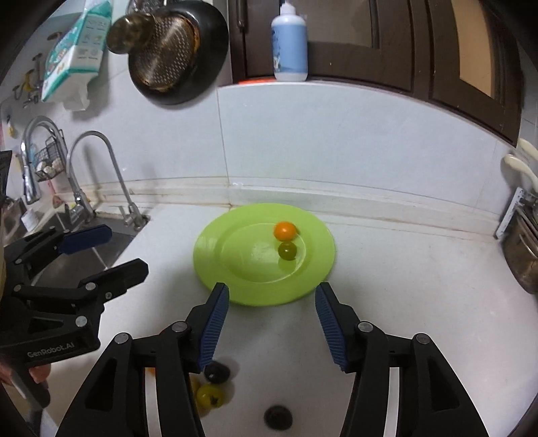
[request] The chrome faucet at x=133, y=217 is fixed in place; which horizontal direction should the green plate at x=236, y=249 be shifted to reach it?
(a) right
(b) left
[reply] (b)
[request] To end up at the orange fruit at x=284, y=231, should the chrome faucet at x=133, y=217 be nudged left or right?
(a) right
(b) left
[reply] (a)
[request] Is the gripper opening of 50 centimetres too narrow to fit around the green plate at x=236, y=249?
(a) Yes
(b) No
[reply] (b)
